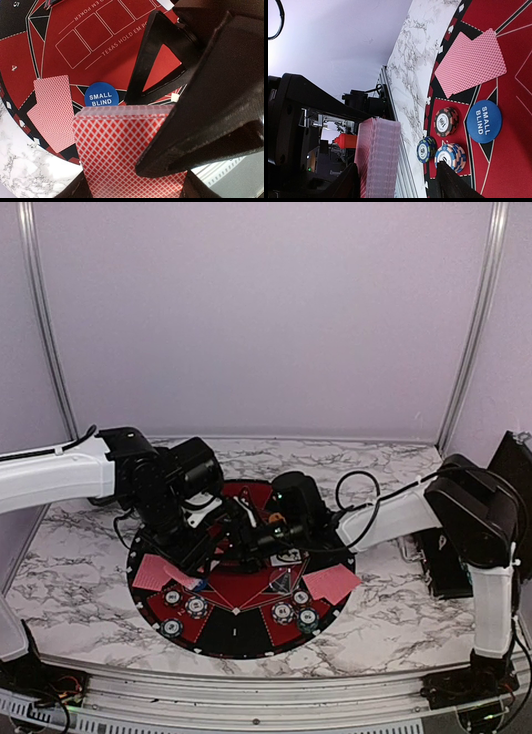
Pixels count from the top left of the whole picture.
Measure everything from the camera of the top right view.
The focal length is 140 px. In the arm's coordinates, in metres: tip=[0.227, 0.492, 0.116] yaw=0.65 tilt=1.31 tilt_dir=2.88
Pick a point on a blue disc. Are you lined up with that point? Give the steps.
Blue disc: at (484, 121)
Spot straight below the gripper: (481, 157)
Offset right in the image: about 0.012 m
Offset up in the image: about 0.040 m
Image right, in the arm's axes = (cos(yaw), sin(yaw)) = (cos(0.65), sin(0.65)) = (0.796, 0.605)
Image up, in the arm's axes = (-sin(yaw), cos(yaw)) = (-0.605, 0.796)
Move = offset right * image right + offset up * image up = 0.012 * (0.796, 0.605) + 0.040 * (-0.605, 0.796) = (-0.015, 0.039) m
Goal = tip + move = (0.227, 0.492) + (-0.015, 0.039) = (0.212, 0.531) m
Length of the move = sqrt((-0.015)^2 + 0.039^2) = 0.042 m
Lined up (within 0.02 m)? 0.042 >= 0.02, so no
